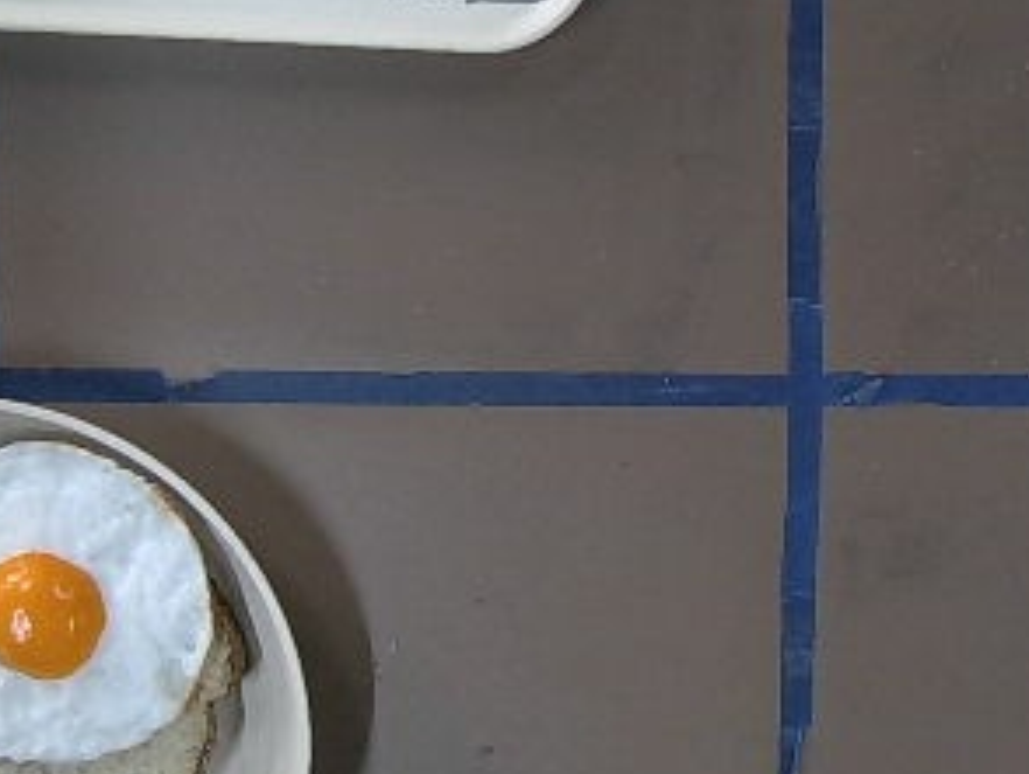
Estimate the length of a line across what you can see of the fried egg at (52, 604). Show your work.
True size ≈ 9.0 cm
Endpoints: (52, 443), (52, 758)
Apparent size = 758 − 443 = 315 px
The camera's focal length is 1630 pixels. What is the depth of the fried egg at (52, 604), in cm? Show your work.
Distance from the camera = focal length × true size ÷ apparent size = 1630 × 9.0 ÷ 315 = 46.6 cm
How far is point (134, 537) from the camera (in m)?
0.460
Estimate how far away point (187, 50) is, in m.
0.475
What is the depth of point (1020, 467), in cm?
48.1
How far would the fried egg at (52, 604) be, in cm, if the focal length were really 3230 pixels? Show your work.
Distance from the camera = focal length × true size ÷ apparent size = 3230 × 9.0 ÷ 315 = 92.3 cm
